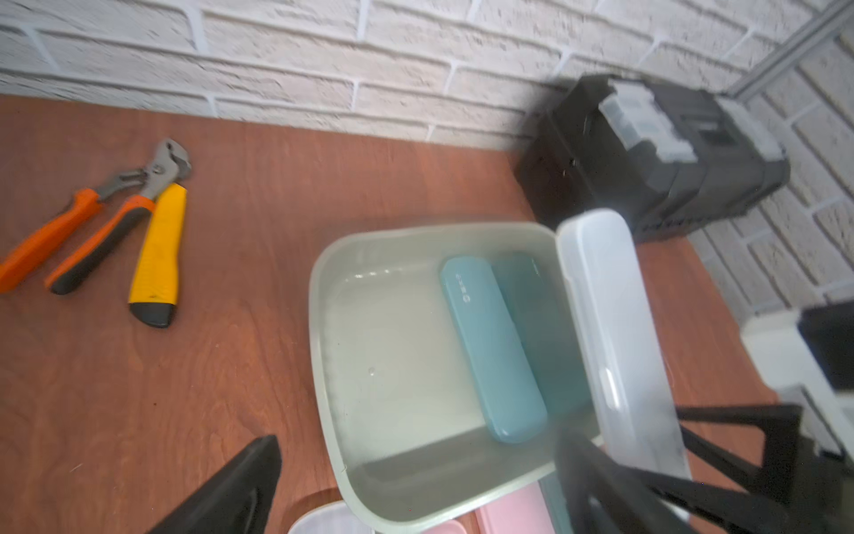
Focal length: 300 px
1. Estimate the distance between the camera and the yellow-handled knife.
301mm
2. How far are the fingers' ends from the light-blue case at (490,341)?
283mm
3. Lateral shift needed to align the end effector with the yellow-handled knife?
266mm left
